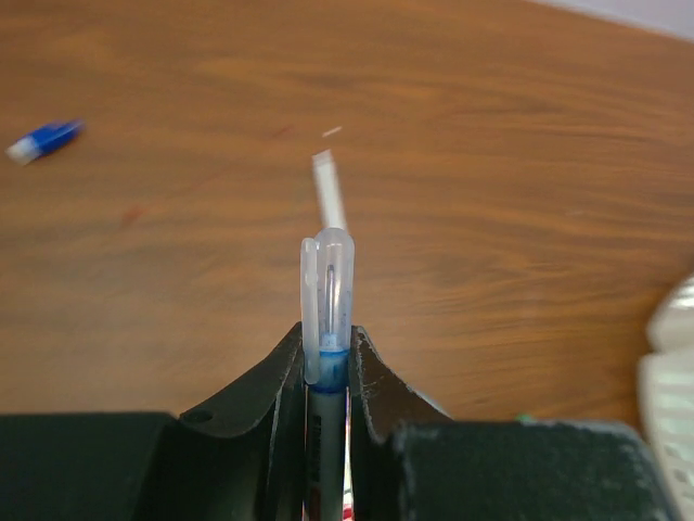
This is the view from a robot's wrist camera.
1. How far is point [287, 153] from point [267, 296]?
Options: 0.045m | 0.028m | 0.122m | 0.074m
0.122m
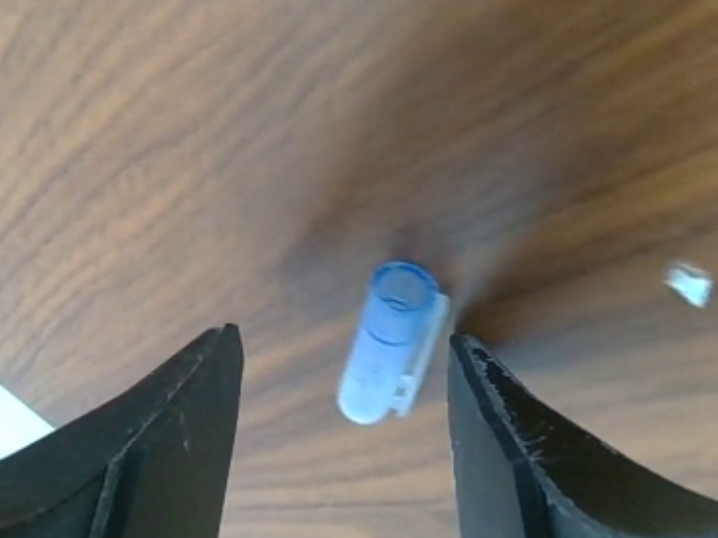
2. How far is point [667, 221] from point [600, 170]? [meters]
0.013m
